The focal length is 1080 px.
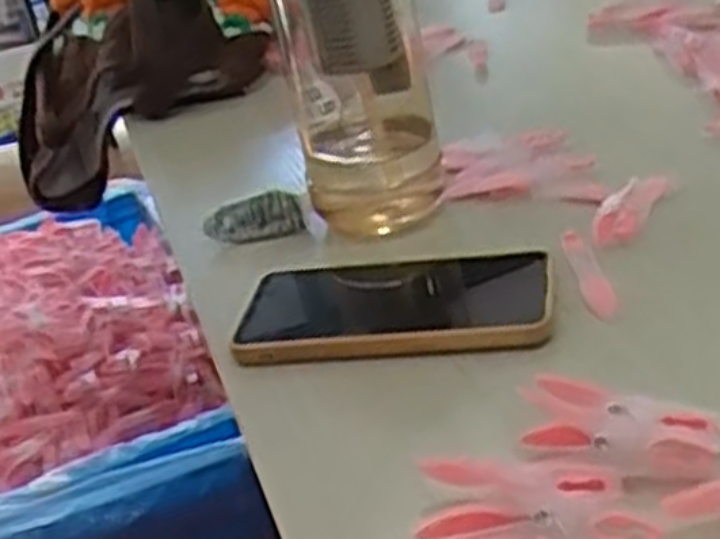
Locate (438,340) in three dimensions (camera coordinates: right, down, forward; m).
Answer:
(0.037, 0.033, 0.507)

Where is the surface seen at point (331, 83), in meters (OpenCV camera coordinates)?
(-0.015, -0.102, 0.587)

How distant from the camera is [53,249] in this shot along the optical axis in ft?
4.629

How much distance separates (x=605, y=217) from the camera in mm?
575

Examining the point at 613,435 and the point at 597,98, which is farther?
the point at 597,98

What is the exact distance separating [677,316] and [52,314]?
865 mm

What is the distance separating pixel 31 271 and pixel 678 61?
91.9cm

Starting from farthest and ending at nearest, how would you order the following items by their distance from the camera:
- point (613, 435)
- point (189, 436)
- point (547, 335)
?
1. point (189, 436)
2. point (547, 335)
3. point (613, 435)

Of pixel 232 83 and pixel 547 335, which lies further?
pixel 232 83

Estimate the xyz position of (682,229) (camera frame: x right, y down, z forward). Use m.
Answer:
(0.170, -0.021, 0.557)

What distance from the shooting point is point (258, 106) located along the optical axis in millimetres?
859

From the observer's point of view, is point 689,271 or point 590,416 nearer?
point 590,416

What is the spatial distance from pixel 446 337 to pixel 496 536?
13.4 cm

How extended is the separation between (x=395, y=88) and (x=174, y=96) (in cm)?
29.5

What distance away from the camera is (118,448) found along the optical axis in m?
1.039

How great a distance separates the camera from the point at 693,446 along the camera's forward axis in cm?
40.3

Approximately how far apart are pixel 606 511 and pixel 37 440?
0.848 m

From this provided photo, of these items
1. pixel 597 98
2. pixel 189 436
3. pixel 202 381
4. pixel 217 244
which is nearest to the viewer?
pixel 217 244

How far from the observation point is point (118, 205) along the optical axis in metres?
1.603

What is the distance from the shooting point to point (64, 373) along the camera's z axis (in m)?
1.179

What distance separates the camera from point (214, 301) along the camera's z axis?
59.7cm

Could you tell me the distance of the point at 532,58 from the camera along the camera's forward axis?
3.393 feet

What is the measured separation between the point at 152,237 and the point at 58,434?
37.2 centimetres
